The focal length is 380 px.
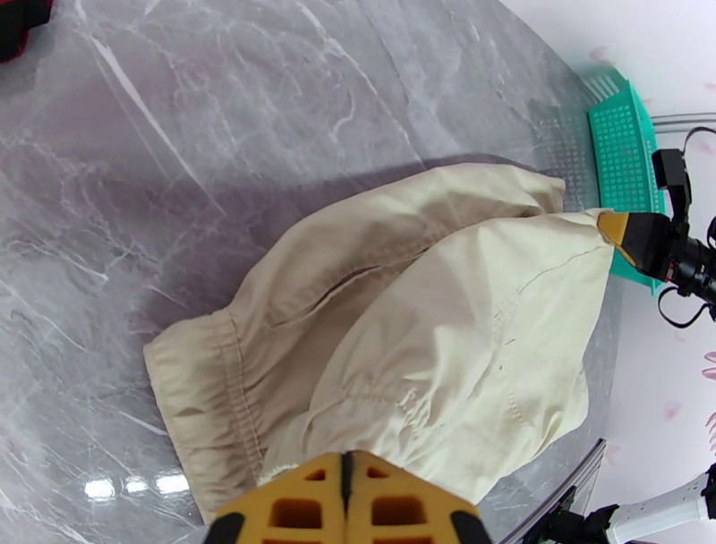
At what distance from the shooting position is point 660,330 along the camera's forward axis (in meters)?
0.573

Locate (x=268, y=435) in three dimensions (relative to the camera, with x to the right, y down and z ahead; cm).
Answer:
(-4.2, 8.2, 18.5)

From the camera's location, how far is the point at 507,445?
291 millimetres

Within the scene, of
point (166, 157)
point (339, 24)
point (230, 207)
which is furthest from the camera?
point (339, 24)

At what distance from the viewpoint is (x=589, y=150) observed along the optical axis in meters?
0.481

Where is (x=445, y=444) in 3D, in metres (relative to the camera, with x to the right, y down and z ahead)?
(0.072, 0.120, 0.252)

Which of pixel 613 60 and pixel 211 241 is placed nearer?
pixel 211 241

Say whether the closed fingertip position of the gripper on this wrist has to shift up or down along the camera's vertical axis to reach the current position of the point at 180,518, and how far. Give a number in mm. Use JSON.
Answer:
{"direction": "down", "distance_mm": 88}

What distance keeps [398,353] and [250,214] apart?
102mm

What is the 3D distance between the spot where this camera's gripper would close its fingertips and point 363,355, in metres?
0.076

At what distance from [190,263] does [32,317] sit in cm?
8.8

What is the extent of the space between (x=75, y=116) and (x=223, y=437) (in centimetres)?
18.0

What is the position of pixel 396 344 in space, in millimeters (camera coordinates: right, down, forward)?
(22, 29, 168)

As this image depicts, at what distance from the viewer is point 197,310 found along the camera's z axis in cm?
17.5

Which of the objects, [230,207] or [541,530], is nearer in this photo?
[230,207]

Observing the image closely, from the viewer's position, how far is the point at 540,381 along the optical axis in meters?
0.321

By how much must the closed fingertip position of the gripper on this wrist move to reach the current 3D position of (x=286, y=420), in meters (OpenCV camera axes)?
(-0.034, 0.025, 0.096)

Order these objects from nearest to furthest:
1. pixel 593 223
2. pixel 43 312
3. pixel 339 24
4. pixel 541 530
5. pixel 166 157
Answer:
pixel 43 312 → pixel 166 157 → pixel 339 24 → pixel 593 223 → pixel 541 530

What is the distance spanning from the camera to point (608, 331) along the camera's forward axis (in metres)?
0.554

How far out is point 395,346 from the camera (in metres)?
0.168

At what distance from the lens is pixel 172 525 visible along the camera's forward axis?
0.162 meters

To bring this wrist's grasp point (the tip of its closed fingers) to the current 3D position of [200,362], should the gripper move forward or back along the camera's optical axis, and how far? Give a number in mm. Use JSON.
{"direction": "forward", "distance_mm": 79}

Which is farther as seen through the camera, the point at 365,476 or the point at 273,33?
the point at 273,33

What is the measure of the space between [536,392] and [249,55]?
0.363 metres

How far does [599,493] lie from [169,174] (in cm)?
106.8

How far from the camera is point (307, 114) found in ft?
0.669

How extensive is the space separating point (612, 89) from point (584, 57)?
134 millimetres
